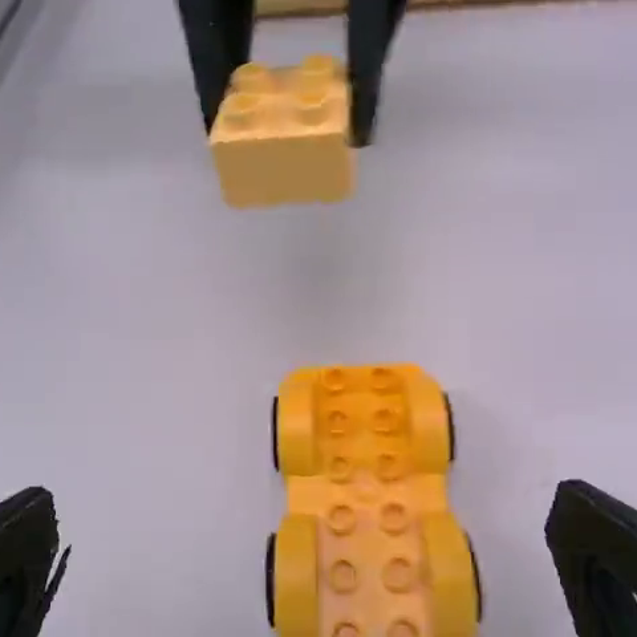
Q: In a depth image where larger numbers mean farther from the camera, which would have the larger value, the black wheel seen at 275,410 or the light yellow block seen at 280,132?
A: the black wheel
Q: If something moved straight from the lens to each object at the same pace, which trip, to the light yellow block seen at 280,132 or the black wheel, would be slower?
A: the black wheel
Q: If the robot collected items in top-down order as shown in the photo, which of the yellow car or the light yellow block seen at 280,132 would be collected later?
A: the yellow car
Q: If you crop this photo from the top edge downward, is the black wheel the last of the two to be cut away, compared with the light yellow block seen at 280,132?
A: yes
